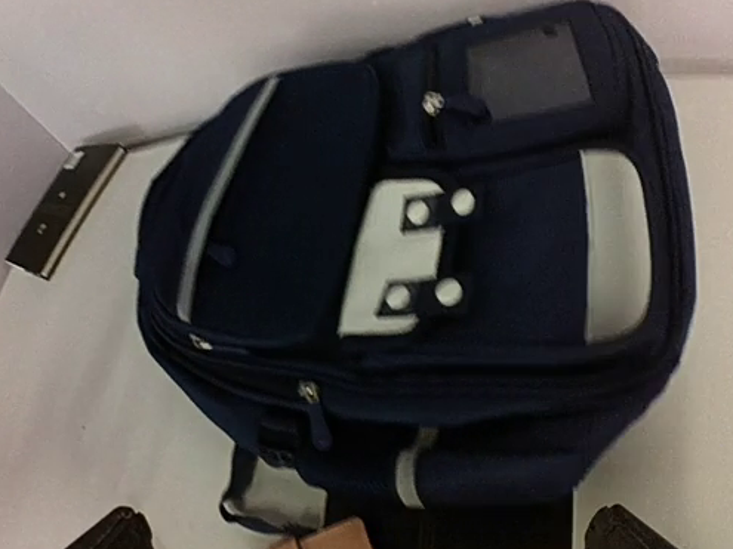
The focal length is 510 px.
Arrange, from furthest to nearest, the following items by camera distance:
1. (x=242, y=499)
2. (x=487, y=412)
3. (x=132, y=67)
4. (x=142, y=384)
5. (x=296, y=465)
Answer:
(x=132, y=67), (x=142, y=384), (x=242, y=499), (x=296, y=465), (x=487, y=412)

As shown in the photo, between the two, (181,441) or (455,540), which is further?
(181,441)

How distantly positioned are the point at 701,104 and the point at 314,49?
39.6cm

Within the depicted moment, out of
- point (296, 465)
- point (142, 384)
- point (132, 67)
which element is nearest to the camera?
point (296, 465)

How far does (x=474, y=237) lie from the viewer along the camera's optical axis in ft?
1.014

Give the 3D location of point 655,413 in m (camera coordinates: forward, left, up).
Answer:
(0.281, -0.184, -0.088)

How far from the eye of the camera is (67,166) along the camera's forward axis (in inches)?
29.46

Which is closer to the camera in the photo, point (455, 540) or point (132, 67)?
point (455, 540)

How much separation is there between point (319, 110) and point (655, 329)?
0.313 metres

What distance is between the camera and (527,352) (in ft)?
0.812

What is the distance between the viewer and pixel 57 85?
63.0 centimetres

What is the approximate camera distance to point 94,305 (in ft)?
1.832

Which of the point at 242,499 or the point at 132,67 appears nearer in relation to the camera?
the point at 242,499

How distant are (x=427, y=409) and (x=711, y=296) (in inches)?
8.73

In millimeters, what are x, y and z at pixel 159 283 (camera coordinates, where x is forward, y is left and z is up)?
(373, 160, -6)

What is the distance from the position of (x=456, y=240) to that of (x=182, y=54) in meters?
0.434

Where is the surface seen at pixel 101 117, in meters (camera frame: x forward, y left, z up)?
(0.677, 0.400, 0.238)

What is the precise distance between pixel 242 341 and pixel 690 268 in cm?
27.3

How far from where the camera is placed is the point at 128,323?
0.513 m

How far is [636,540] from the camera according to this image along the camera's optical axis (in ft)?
0.257

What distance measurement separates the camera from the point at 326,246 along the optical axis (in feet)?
1.138

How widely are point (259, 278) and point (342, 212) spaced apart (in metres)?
0.075

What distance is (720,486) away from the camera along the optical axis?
0.239m
